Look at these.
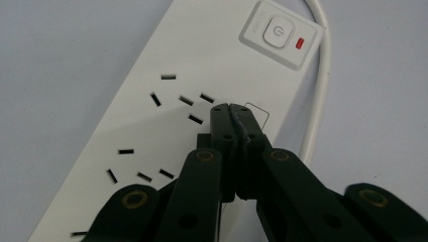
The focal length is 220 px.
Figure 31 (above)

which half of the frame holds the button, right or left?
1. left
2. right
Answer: 2.
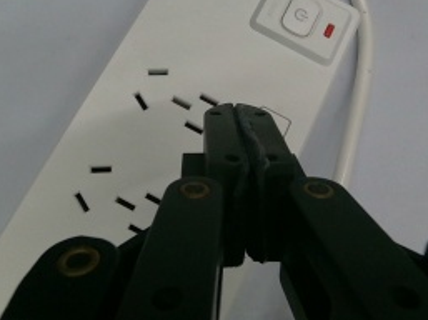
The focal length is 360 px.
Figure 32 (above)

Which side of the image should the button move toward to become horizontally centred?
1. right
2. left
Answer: 2.
